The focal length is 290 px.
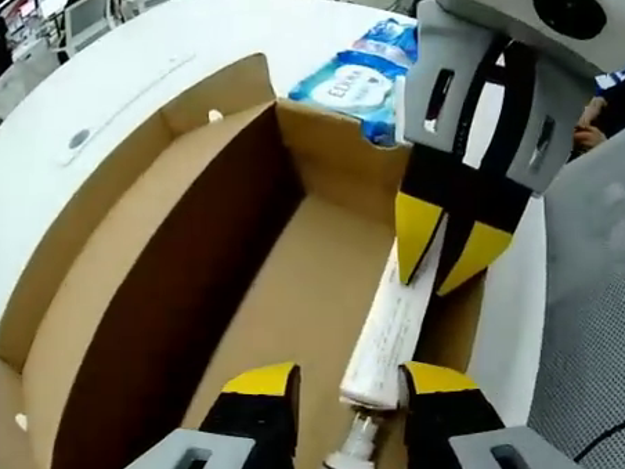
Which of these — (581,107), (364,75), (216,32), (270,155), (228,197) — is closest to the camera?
(581,107)

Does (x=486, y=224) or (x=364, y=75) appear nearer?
(x=486, y=224)

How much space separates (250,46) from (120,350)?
48.0 centimetres

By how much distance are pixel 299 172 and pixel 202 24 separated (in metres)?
0.575

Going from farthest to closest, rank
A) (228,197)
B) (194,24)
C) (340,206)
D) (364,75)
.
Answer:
(194,24)
(364,75)
(340,206)
(228,197)

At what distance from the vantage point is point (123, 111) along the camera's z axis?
33.0cm

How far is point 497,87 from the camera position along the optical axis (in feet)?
1.276

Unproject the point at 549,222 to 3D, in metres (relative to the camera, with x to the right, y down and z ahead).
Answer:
(0.273, -0.015, 0.257)

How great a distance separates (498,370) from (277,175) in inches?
9.00

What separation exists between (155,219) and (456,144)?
0.149 metres

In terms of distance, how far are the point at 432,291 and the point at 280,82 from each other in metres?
0.328

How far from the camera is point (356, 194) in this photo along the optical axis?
0.719 ft

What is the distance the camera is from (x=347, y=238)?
0.227 m

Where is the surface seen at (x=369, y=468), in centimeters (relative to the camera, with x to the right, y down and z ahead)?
(2.7, 13.1, 12.2)

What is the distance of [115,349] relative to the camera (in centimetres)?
11.6

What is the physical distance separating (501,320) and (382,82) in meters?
0.279

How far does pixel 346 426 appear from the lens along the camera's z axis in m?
0.156

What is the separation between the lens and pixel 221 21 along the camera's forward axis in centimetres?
50.9

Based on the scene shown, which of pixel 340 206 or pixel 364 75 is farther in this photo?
pixel 364 75

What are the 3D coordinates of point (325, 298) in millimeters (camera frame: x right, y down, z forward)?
(9, 45, 202)

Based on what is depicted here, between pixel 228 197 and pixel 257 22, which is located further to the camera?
pixel 257 22

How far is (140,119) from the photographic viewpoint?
1.037 feet

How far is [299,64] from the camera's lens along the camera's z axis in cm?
37.8
